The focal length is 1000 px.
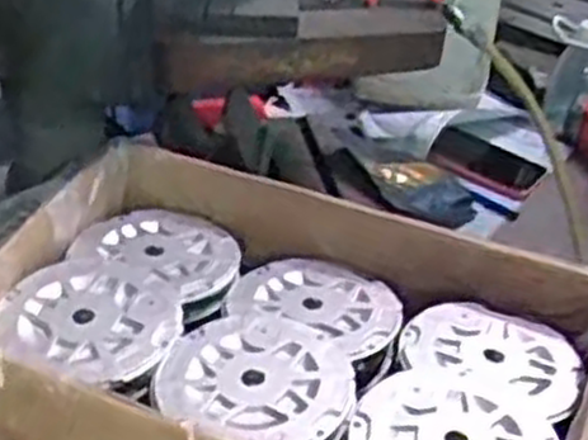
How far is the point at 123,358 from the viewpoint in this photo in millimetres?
704

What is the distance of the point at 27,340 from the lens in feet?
2.35

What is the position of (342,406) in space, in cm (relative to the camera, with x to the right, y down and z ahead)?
(3.3, 12.7, 68.5)

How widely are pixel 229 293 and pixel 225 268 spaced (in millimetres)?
22

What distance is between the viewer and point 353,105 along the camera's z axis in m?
1.30

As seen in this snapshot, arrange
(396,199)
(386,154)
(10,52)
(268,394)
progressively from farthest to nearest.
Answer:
(386,154) > (396,199) > (10,52) > (268,394)

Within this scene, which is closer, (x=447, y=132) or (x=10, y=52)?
(x=10, y=52)

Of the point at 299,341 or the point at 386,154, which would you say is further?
the point at 386,154

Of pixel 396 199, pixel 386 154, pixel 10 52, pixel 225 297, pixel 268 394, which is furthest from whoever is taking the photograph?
pixel 386 154

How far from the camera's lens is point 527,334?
29.92 inches

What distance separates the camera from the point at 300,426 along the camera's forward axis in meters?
0.67

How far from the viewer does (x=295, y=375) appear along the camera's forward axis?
702 mm

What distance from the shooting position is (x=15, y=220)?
0.80 metres

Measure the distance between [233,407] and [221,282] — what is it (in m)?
0.14

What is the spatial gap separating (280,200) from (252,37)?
139 mm

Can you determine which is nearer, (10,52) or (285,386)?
(285,386)

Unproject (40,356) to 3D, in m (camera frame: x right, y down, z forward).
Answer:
(-0.177, 0.095, 0.705)

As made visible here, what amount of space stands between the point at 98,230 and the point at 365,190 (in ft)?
1.10

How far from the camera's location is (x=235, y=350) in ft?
2.37

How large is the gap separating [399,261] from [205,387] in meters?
0.20

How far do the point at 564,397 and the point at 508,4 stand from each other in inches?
37.80

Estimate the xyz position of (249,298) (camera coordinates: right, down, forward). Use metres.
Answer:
(-0.035, 0.062, 0.794)

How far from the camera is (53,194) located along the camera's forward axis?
0.82 m
